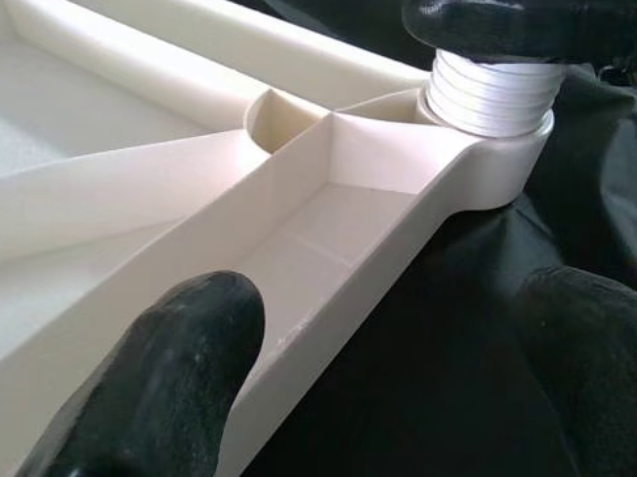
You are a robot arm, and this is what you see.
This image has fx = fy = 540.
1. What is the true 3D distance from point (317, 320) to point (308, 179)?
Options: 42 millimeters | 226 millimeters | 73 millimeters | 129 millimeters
73 millimeters
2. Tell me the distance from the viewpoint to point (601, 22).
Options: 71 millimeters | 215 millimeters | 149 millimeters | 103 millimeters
149 millimeters
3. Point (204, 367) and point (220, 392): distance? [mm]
8 millimeters.
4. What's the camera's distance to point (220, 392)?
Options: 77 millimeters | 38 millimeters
77 millimeters
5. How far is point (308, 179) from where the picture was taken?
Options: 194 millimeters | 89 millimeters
194 millimeters
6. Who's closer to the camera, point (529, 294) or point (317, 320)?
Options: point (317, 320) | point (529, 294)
point (529, 294)
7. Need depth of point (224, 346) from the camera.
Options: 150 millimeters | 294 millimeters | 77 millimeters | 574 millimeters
77 millimeters
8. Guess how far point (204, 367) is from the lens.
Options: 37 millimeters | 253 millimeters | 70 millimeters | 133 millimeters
70 millimeters
